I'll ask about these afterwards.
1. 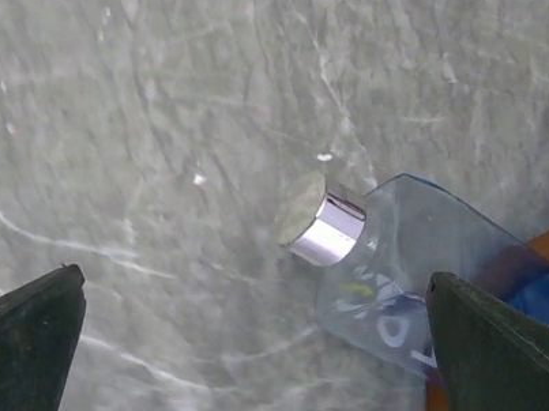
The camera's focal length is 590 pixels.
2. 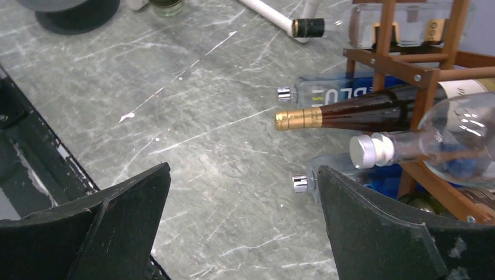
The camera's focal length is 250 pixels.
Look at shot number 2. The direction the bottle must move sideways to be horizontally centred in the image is left.
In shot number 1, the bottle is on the right.
